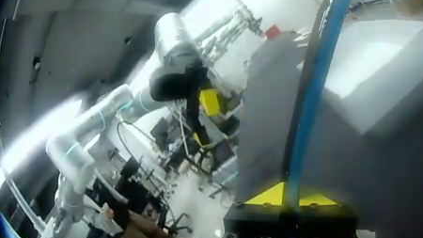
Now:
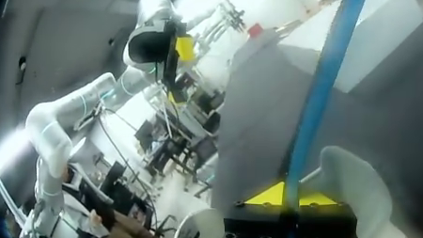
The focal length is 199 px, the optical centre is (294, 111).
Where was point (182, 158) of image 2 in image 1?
[198, 158]
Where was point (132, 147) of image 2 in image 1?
[147, 144]
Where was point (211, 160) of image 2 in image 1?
[227, 163]
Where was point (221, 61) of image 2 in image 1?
[238, 62]
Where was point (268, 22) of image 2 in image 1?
[285, 24]
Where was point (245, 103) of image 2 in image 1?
[265, 120]
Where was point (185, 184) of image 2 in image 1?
[200, 184]
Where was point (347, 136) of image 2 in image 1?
[360, 181]
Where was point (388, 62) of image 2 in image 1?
[405, 104]
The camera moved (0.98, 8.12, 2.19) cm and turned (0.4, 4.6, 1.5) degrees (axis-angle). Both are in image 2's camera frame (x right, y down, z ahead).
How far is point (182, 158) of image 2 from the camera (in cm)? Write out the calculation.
In image 1: (198, 158)
Lens distortion: too large to triangulate
Depth by eye ≈ 314.2 cm
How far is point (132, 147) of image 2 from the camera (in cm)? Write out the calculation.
In image 1: (147, 144)
Lens distortion: too large to triangulate
Depth by eye ≈ 388.6 cm
